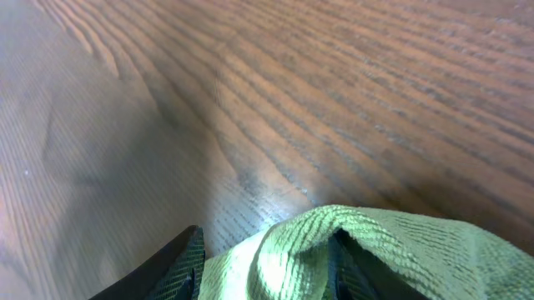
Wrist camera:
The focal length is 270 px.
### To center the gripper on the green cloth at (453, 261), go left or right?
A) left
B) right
B)

